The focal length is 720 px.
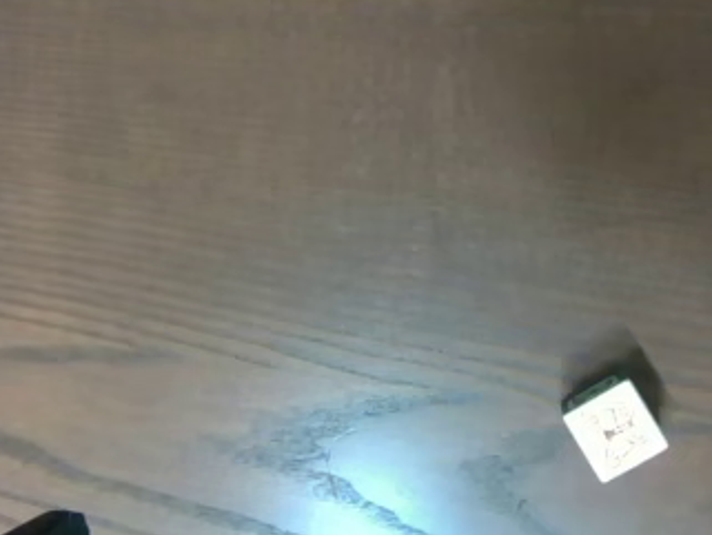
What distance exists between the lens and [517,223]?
12.24 inches

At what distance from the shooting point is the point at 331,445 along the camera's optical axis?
328 millimetres

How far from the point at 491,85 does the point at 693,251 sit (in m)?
0.11

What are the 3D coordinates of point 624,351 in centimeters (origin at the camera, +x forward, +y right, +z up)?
(29.9, 11.5, -3.6)

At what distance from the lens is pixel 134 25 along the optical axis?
357mm

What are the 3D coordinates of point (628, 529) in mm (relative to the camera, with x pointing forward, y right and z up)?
(296, 117, -112)

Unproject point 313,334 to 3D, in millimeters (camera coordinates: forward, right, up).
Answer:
(331, -18, -31)

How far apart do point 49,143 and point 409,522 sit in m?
0.25

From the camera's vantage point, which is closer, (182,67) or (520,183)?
(520,183)

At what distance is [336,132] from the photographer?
33.2cm

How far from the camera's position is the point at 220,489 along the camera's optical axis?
340mm

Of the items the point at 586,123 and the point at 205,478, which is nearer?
the point at 586,123

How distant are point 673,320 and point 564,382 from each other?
5.3 centimetres

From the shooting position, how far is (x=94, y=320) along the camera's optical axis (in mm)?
357

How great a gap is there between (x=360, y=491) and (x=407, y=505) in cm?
2.2

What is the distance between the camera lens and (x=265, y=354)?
0.34 m

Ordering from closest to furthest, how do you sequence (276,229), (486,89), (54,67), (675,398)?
1. (675,398)
2. (486,89)
3. (276,229)
4. (54,67)

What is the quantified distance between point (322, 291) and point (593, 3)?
173mm

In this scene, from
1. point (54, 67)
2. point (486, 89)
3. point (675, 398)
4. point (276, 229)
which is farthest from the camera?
point (54, 67)

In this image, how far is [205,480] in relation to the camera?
342 millimetres

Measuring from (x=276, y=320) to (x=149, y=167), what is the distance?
95mm

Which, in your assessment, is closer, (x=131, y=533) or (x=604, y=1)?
(x=604, y=1)

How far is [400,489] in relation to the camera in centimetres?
32.0
